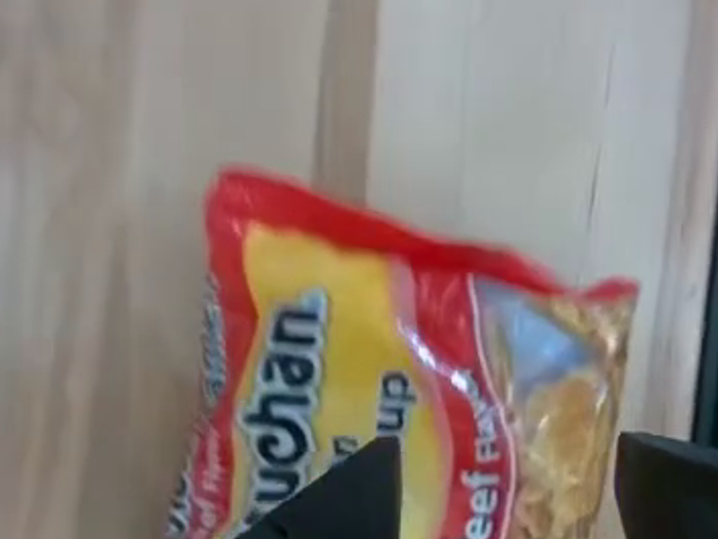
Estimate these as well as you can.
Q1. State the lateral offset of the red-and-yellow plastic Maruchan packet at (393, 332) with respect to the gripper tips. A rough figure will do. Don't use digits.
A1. Left by two centimetres.

